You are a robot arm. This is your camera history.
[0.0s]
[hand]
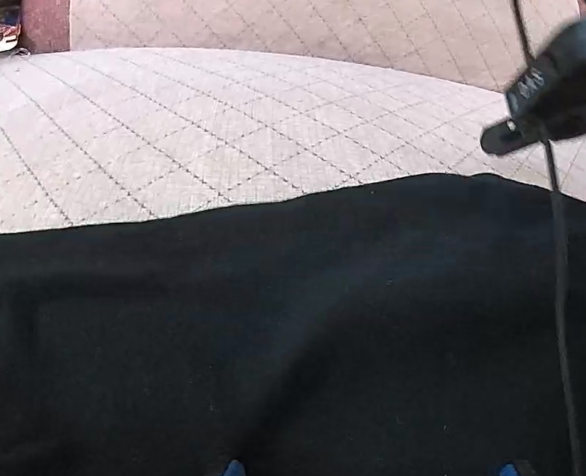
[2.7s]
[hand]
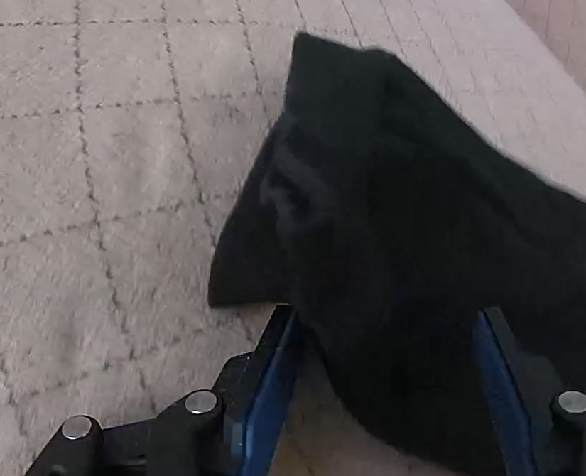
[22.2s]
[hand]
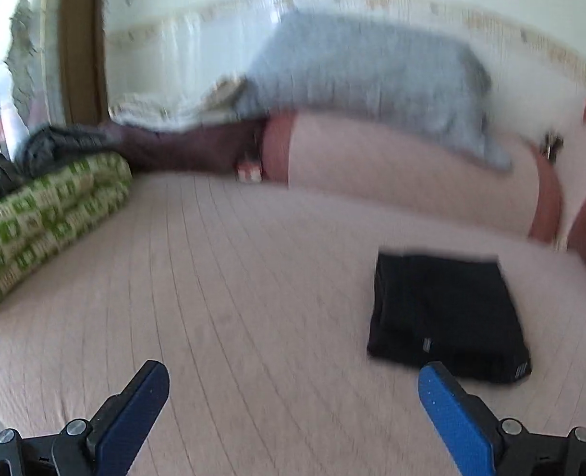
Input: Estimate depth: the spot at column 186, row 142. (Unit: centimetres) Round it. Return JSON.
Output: {"value_cm": 71}
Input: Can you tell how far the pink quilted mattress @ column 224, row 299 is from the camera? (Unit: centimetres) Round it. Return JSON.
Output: {"value_cm": 38}
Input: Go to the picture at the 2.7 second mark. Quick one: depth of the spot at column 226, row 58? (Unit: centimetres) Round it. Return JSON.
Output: {"value_cm": 14}
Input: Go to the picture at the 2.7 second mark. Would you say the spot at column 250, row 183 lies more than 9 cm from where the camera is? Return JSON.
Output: {"value": true}
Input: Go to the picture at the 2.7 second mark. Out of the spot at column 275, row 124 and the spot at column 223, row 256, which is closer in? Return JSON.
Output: {"value": "spot at column 223, row 256"}
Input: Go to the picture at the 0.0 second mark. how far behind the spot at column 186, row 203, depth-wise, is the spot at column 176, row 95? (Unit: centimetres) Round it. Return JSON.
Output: {"value_cm": 10}
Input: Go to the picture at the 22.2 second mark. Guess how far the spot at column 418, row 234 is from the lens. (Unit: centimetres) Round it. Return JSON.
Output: {"value_cm": 56}
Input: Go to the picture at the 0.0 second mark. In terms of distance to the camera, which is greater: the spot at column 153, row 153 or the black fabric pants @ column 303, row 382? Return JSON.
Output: {"value": "spot at column 153, row 153"}
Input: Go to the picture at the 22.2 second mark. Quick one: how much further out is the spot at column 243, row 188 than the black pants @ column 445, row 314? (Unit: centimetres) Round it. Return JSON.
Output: {"value_cm": 42}
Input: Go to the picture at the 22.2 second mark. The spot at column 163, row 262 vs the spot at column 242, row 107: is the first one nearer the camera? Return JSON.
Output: {"value": true}
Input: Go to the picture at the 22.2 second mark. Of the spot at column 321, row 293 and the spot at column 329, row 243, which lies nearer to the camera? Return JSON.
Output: {"value": "spot at column 321, row 293"}
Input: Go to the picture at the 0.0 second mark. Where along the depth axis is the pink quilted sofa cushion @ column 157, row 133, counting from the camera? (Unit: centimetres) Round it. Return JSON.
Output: {"value_cm": 27}
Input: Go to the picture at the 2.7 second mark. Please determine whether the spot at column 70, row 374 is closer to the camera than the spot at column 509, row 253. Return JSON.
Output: {"value": true}
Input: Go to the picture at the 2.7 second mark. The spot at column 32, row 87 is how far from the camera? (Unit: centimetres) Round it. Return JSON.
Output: {"value_cm": 10}
